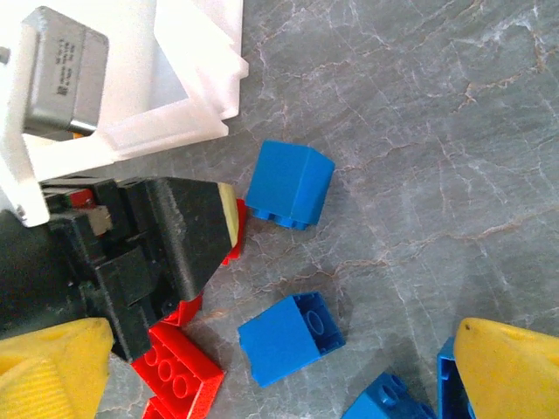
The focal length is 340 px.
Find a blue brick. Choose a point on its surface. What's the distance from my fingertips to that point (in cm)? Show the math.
Where the fingertips would meet: at (284, 334), depth ~ 9.3 cm
Blue brick: at (295, 332), depth ~ 16.3 cm
Forward = object depth - fingertip depth = 16.3 - 9.3 = 7.0 cm
Right of the fingertips ~ 0.6 cm
Down from the fingertips ~ 2.5 cm
Straight-line distance = sqrt(forward**2 + right**2 + down**2) = sqrt(7.0**2 + 0.6**2 + 2.5**2) = 7.5 cm
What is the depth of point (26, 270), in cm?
11.6
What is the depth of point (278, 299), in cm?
20.6
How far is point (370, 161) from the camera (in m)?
0.190
